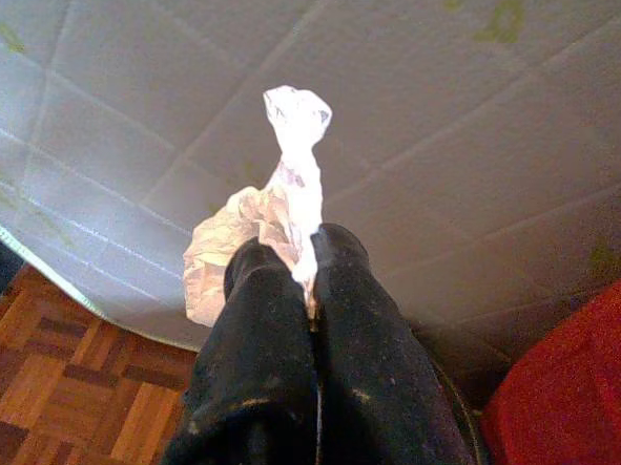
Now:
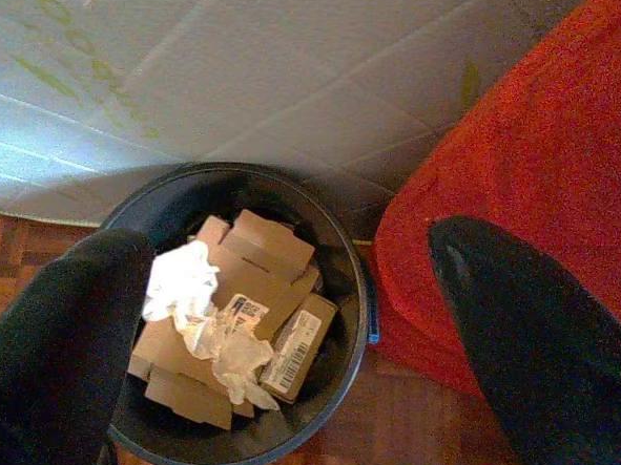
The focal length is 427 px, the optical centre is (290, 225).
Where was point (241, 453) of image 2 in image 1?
out of view
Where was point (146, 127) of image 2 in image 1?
hidden
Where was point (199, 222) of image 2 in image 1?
hidden
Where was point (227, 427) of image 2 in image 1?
out of view
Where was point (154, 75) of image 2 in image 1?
hidden
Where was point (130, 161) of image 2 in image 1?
hidden
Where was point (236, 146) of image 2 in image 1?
hidden
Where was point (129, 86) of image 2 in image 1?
hidden
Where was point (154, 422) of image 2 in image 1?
out of view
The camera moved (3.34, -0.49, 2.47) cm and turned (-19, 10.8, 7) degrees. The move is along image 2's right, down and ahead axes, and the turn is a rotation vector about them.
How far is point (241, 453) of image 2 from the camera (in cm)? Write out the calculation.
In image 1: out of view, so can't triangulate
Estimated depth ≈ 39.8 cm
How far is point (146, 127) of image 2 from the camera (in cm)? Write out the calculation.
In image 1: hidden, so can't triangulate
Estimated depth ≈ 35.3 cm
